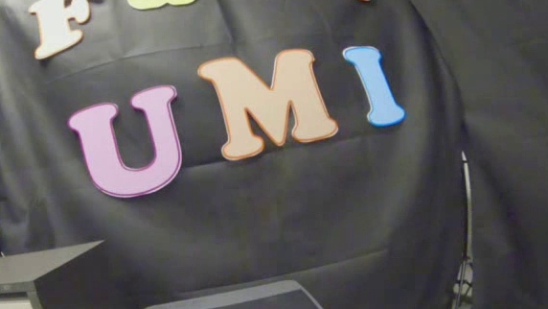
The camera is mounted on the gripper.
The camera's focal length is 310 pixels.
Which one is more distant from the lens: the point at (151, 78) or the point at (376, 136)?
the point at (376, 136)
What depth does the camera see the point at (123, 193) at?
28.7 inches
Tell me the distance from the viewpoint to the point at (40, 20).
28.5 inches
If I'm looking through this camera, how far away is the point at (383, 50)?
37.9 inches
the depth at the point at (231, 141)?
30.8 inches
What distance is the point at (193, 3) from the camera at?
33.2 inches
